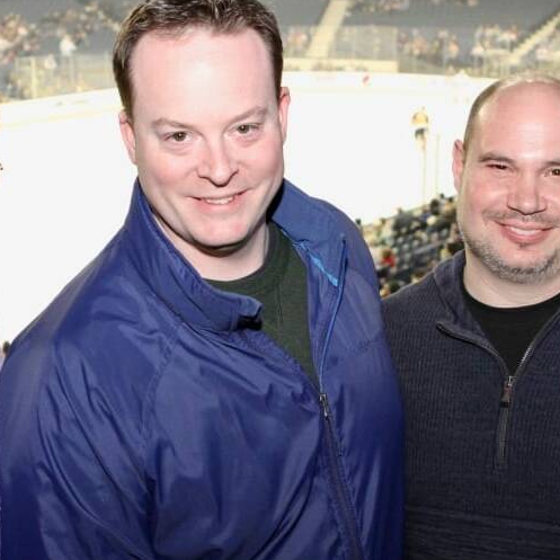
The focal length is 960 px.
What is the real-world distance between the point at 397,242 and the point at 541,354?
9986mm

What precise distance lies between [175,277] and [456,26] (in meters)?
20.3

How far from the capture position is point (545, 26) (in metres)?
20.2

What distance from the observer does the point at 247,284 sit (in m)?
1.57

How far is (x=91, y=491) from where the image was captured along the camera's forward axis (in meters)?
1.35

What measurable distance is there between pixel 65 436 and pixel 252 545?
13.1 inches

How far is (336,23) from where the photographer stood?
2095 centimetres

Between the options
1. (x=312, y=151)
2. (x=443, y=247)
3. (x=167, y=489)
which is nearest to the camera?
(x=167, y=489)

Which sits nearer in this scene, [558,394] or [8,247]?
[558,394]

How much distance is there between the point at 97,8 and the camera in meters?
20.6

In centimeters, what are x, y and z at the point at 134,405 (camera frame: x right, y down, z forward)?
(-21, 18, 137)

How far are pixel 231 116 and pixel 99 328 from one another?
0.37 metres

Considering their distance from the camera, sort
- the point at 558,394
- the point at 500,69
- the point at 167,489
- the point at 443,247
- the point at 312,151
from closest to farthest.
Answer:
the point at 167,489, the point at 558,394, the point at 443,247, the point at 312,151, the point at 500,69

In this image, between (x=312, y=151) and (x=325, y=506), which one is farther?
(x=312, y=151)

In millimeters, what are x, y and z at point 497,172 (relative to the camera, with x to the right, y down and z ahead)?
(426, -210, 1897)

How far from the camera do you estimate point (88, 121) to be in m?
15.8

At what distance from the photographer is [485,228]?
188 centimetres

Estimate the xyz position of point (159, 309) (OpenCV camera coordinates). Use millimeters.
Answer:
(-179, 43, 1418)

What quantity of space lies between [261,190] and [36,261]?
34.5 feet

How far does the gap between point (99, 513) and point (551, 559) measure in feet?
2.65

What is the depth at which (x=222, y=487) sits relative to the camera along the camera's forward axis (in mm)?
1423

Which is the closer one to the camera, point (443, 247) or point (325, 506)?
point (325, 506)

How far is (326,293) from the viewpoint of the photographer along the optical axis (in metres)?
1.59
